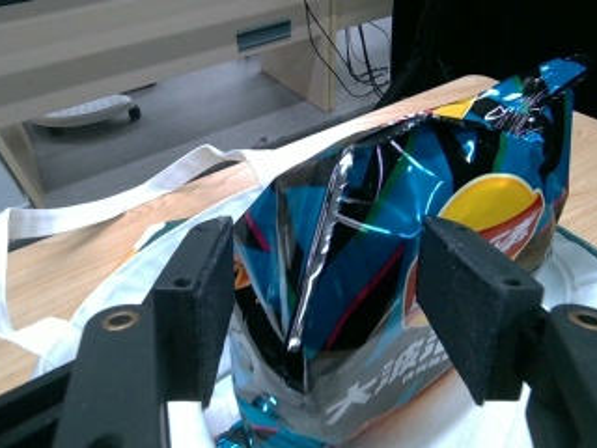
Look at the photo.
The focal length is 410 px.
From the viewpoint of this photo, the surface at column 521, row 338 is 0.071 m away.
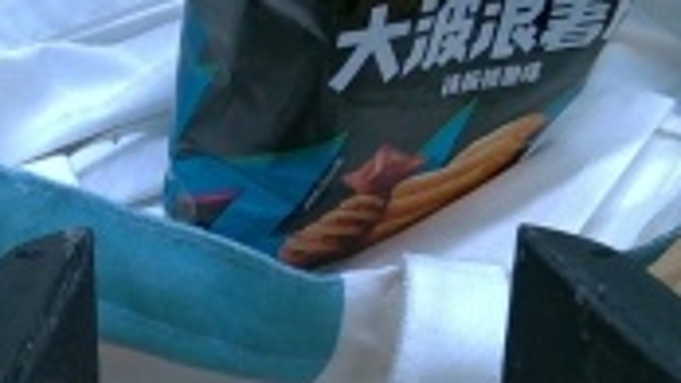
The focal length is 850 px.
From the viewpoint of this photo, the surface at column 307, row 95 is 0.220 m away.
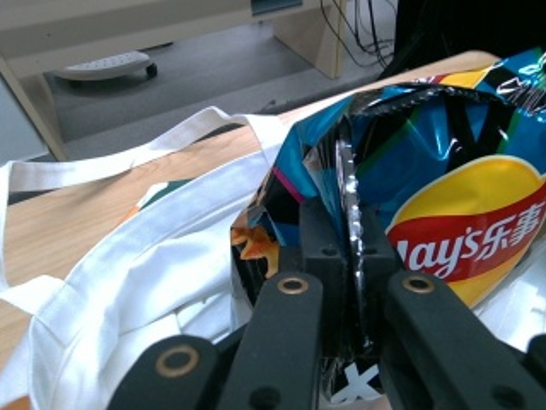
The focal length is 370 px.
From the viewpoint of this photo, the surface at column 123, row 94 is 1.710 m away.
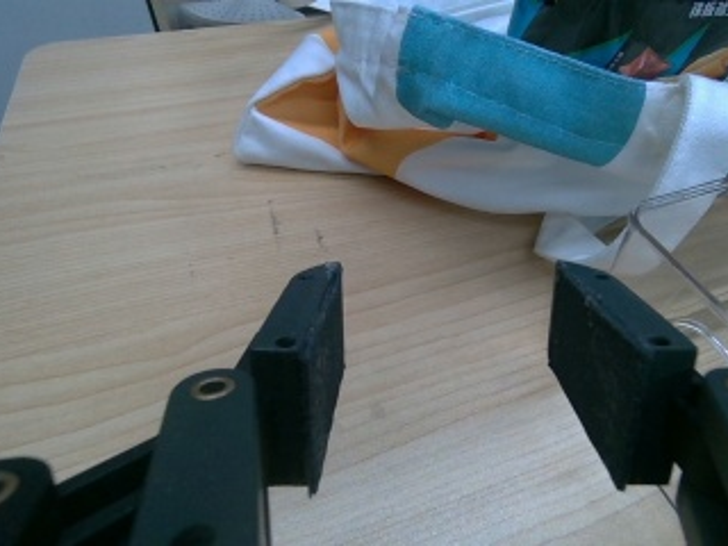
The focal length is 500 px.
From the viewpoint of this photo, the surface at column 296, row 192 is 0.284 m away.
